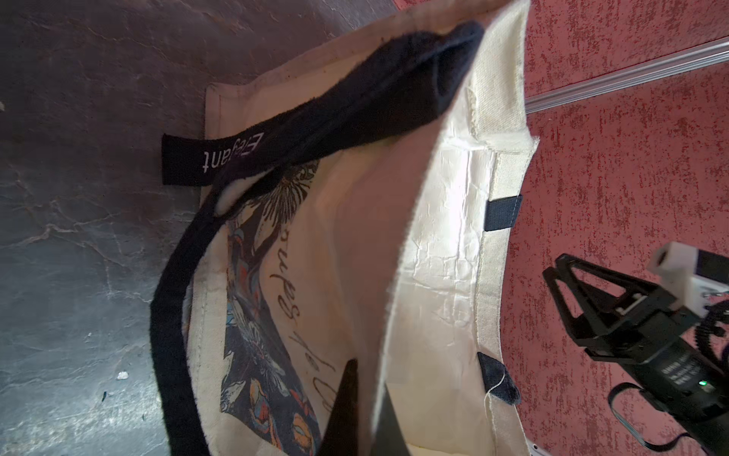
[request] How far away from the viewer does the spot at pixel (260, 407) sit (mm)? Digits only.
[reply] 192
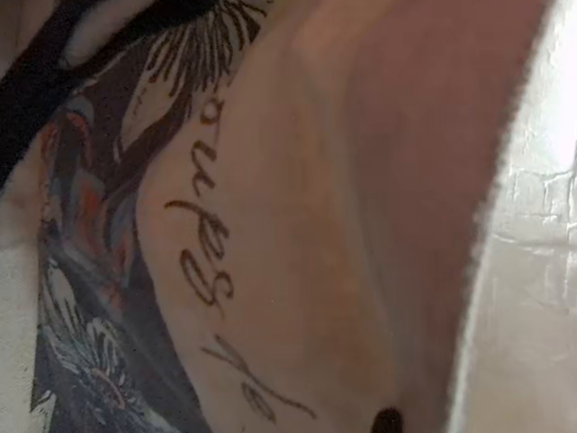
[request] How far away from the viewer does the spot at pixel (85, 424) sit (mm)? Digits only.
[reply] 228
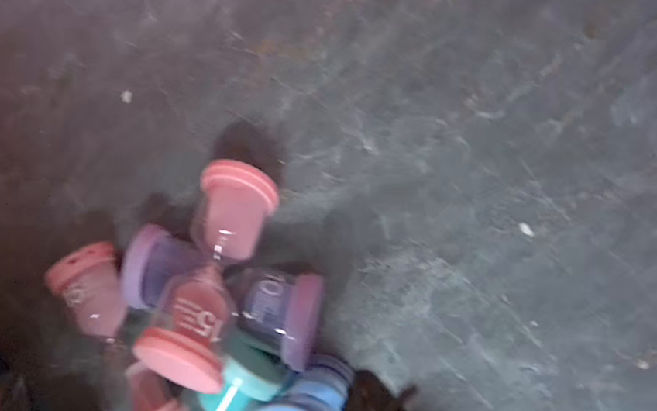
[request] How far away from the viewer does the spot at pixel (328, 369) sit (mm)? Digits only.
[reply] 288
